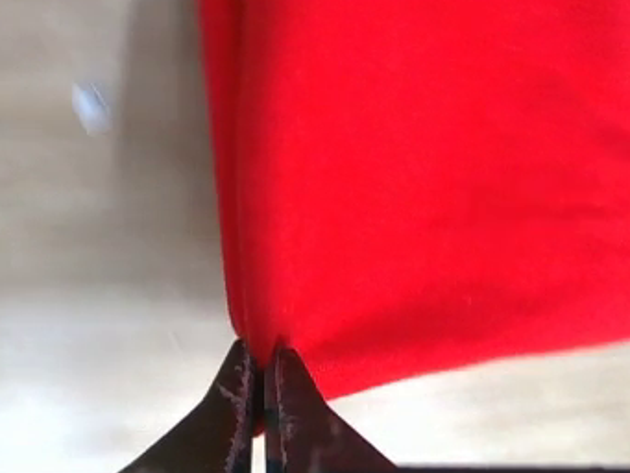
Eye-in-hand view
- Pixel [106, 451]: more than 290 millimeters from the lens or not?
- No
- distance from pixel [161, 425] to pixel [568, 84], in mm? Reply in plain English.
- About 129 millimeters, straight-line.
- What's the range from the camera to pixel [568, 84], in mm? Reply in plain English.
- 173 millimeters from the camera.
- Who's farther from the camera here, pixel [163, 211] or pixel [619, 366]? Reply in plain English.
- That would be pixel [619, 366].
- How far are pixel [106, 451] and pixel [603, 416] from each other, in mm? Reply in plain English.
- My estimate is 182 millimeters.
- How much distance separates the camera from pixel [161, 425], in mm? Reply in plain English.
- Approximately 182 millimeters.
